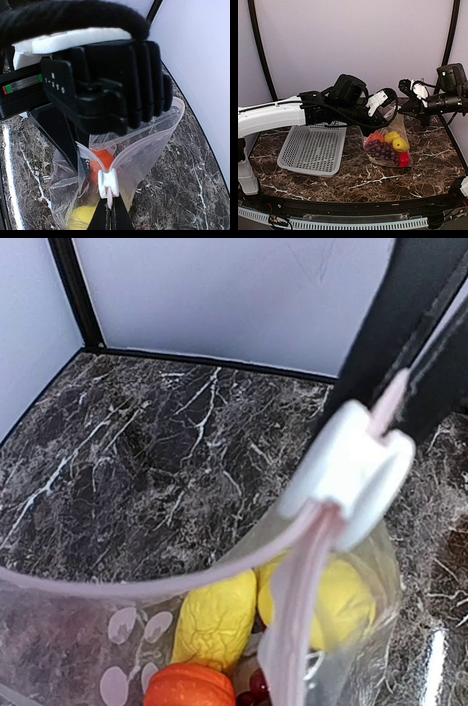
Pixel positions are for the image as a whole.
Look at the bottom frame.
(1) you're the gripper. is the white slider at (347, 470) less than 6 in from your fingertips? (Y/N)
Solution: Y
